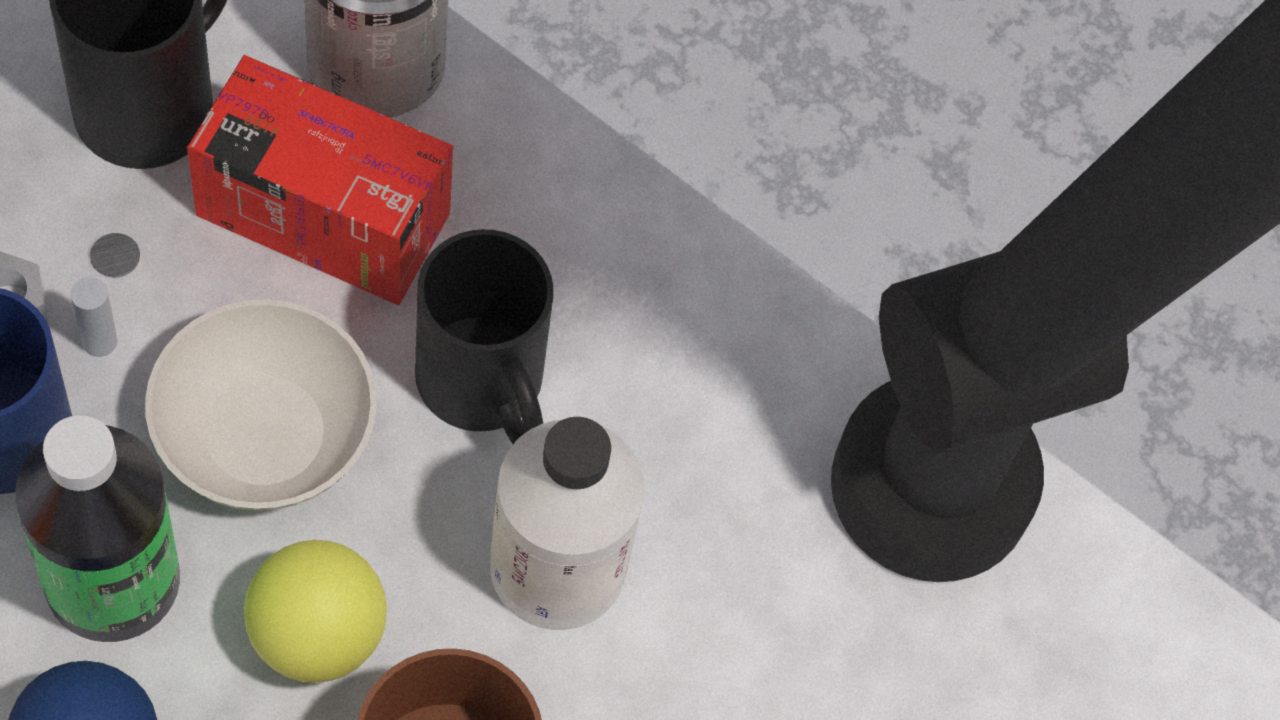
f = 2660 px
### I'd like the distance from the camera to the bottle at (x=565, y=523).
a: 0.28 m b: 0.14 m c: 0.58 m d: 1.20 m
d: 1.20 m

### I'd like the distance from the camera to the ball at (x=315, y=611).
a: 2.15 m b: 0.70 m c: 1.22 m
c: 1.22 m

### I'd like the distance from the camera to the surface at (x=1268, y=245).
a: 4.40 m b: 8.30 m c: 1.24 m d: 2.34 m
d: 2.34 m

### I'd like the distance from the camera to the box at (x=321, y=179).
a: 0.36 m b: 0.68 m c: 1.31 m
c: 1.31 m

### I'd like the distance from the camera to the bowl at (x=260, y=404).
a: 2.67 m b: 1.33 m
b: 1.33 m

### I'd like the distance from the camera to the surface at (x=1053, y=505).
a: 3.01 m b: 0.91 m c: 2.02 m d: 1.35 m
d: 1.35 m

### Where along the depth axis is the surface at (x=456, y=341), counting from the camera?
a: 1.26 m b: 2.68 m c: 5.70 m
a: 1.26 m

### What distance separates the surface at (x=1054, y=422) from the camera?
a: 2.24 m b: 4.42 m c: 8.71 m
a: 2.24 m

